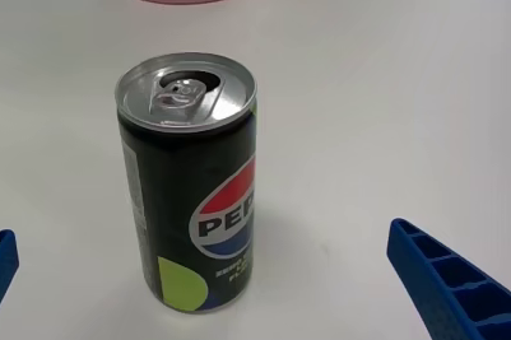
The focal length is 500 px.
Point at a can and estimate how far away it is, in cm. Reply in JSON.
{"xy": [189, 182], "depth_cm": 17.3}
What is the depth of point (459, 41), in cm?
41.5
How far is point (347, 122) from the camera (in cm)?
32.8
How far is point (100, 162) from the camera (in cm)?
30.5
